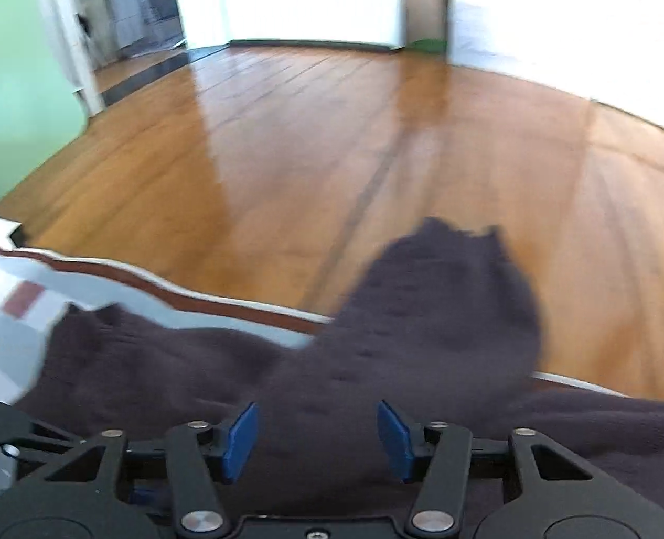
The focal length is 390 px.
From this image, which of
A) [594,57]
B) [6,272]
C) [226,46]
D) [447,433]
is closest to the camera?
[447,433]

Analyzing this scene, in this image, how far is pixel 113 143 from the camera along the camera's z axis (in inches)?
25.76

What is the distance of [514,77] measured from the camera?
88.2 cm

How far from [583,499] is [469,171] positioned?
0.474 meters

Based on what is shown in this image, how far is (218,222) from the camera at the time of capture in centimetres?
41.5

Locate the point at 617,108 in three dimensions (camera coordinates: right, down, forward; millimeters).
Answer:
(787, -478, 804)

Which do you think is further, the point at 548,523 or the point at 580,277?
the point at 580,277

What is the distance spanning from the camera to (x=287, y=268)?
353 millimetres

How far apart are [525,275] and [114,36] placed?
2.296m

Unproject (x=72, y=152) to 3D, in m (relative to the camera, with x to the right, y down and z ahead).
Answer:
(-0.540, -0.269, 0.672)

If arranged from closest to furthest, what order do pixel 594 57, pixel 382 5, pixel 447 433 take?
1. pixel 447 433
2. pixel 594 57
3. pixel 382 5

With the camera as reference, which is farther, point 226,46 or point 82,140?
point 226,46

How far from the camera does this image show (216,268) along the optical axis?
14.15 inches

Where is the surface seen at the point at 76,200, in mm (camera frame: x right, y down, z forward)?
(-385, -118, 501)

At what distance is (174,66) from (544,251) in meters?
1.271

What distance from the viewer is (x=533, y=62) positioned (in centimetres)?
85.0

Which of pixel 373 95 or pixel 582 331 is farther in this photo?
pixel 373 95

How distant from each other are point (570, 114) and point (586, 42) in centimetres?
31.7

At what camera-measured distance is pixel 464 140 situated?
0.550 m

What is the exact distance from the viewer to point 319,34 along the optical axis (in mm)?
1124

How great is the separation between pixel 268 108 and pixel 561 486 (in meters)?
0.725

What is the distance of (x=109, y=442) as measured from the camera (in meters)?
0.076

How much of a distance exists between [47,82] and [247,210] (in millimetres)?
754
